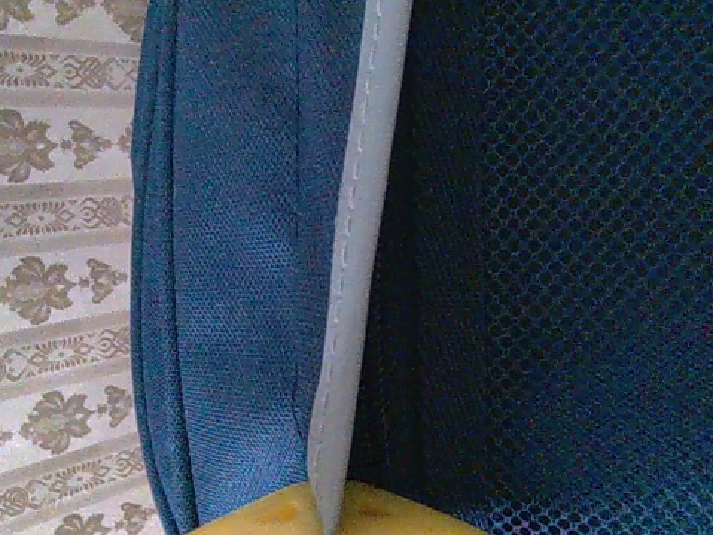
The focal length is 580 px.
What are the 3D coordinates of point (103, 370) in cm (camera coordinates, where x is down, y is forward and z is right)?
(11.1, 61.0, -27.5)

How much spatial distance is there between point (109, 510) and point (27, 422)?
143mm

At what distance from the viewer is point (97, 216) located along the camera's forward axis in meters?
0.595

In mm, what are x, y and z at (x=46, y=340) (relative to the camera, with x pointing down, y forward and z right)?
(74, 569, -316)

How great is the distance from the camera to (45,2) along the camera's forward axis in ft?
1.791

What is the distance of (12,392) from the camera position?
1.804 feet

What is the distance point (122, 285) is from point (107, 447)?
181mm

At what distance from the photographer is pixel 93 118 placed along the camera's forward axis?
585 mm

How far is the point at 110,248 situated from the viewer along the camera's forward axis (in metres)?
0.607

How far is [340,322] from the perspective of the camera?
7.6 centimetres

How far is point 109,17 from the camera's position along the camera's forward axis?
0.588m

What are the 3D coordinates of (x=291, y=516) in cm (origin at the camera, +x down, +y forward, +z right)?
(3.3, 7.5, -0.9)

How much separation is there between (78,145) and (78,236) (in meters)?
0.092

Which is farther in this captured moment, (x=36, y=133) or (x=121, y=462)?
(x=121, y=462)

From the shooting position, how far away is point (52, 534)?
0.584 m

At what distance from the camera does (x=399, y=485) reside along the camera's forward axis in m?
0.099

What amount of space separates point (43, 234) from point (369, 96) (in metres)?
0.580

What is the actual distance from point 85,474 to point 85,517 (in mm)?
49

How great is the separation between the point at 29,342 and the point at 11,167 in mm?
172
